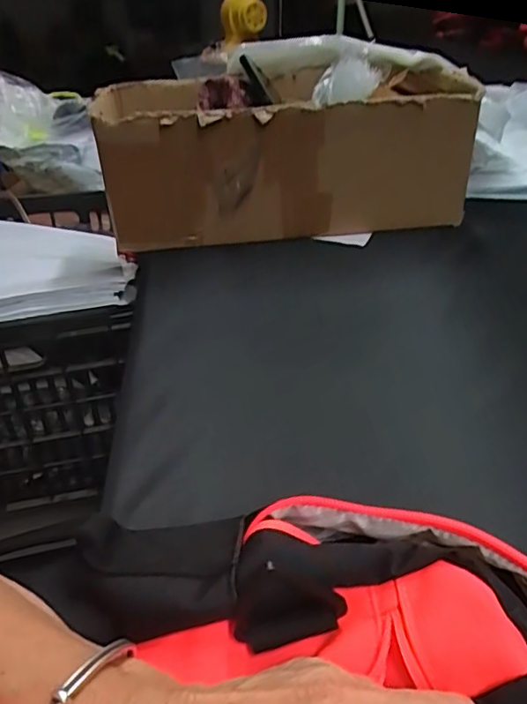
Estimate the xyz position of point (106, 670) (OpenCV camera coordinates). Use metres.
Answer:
(-0.058, 0.117, 0.207)

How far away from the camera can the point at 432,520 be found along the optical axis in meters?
0.251

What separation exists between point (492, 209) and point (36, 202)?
29.73 inches

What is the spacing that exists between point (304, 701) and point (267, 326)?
0.359 m

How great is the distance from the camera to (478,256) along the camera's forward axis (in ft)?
2.058

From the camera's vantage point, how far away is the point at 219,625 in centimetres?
25.7

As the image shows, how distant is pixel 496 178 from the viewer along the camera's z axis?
79.3 cm

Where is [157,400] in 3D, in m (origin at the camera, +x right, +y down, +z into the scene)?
(-0.081, 0.037, 0.431)

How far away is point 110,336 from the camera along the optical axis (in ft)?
2.126

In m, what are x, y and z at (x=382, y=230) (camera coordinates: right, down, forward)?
(0.142, -0.144, 0.668)

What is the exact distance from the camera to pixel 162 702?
20.0 centimetres

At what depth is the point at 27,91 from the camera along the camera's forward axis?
124.6cm

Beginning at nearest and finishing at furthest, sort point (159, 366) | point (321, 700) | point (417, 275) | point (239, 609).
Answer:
1. point (321, 700)
2. point (239, 609)
3. point (159, 366)
4. point (417, 275)

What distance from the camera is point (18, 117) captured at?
3.869 ft

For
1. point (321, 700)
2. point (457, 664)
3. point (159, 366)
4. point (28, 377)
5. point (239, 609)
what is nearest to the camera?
point (321, 700)

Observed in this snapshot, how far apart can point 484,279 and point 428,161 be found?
0.488ft

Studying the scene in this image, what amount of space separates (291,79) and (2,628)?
70.4 centimetres

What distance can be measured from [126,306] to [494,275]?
406mm

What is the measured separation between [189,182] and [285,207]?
0.109 metres

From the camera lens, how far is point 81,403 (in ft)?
2.283

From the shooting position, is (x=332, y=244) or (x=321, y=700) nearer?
(x=321, y=700)

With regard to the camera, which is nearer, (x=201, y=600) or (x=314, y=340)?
(x=201, y=600)

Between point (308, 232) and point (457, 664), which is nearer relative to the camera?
point (457, 664)
